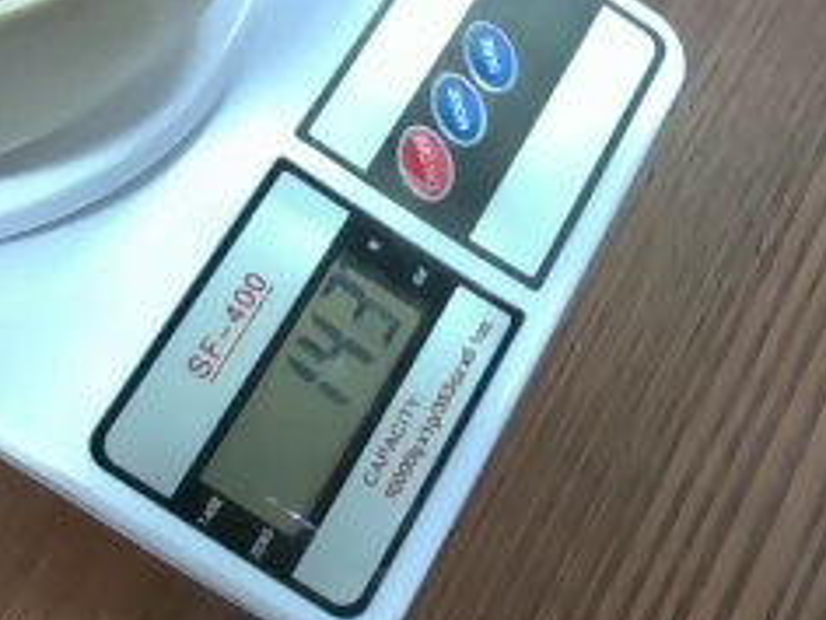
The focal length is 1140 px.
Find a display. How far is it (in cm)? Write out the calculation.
Location: (281, 450)
Opposite edges: (245, 511), (384, 284)
Span in the image = sqrt((384 - 245)**2 + (511 - 284)**2) = 266 px
Real span ~ 5.0 cm
Depth = focal length * real span / span in the image = 1140 * 5.0 / 266 = 21.4 cm
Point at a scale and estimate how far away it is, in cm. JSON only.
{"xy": [225, 302], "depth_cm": 20.8}
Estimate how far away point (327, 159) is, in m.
0.219
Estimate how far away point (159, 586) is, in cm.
21.3
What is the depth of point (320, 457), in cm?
20.4
